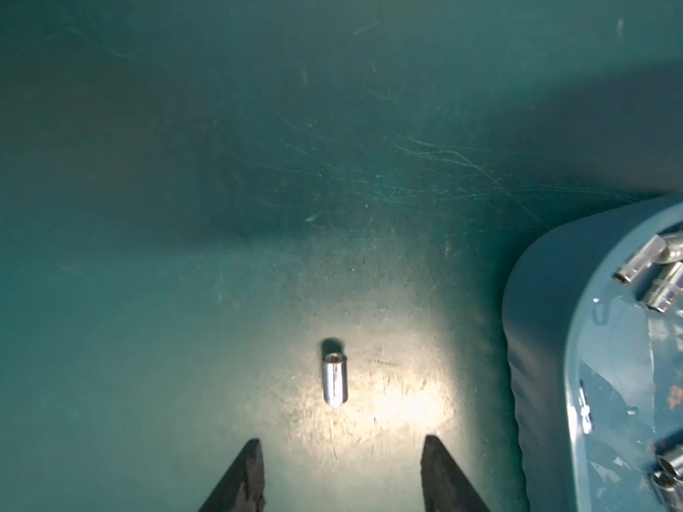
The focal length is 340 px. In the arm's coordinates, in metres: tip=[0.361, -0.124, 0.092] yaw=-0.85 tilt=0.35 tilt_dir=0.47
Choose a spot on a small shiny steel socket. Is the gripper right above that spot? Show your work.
Small shiny steel socket: at (333, 362)
Going straight down, the gripper lands at: (330, 321)
Gap right in the picture ≈ 0.000 m
Gap up in the picture ≈ -0.018 m
Picture right, in the arm's axes = (cos(yaw), sin(yaw)) = (cos(-0.85), sin(-0.85)) = (0.660, -0.751)
Picture up, in the arm's axes = (-sin(yaw), cos(yaw)) = (0.751, 0.660)
Move = gap right × picture right + gap up × picture up = 0.000 × (0.660, -0.751) + (-0.018) × (0.751, 0.660) = (-0.014, -0.012) m
Target = tip + move = (0.361, -0.124) + (-0.014, -0.012) = (0.347, -0.136) m
Distance to move = √((-0.014)² + (-0.012)²) = 0.018 m
Lined up (within 0.02 m)? 0.018 < 0.02, so yes
